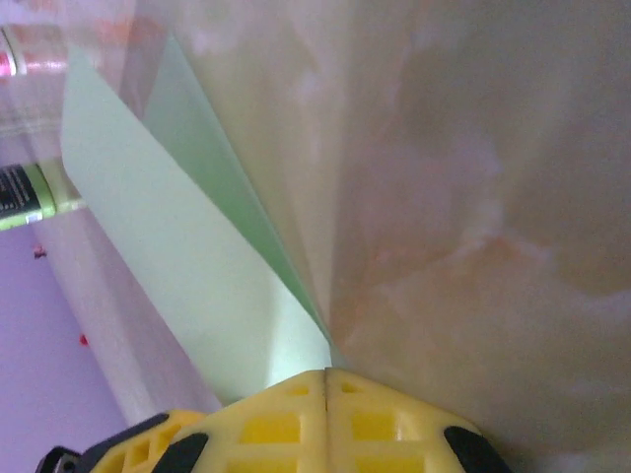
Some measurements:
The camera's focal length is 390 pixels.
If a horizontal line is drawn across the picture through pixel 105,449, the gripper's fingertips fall above it.
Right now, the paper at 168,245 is 9 centimeters from the gripper tips.
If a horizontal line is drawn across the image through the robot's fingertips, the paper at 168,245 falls above it.
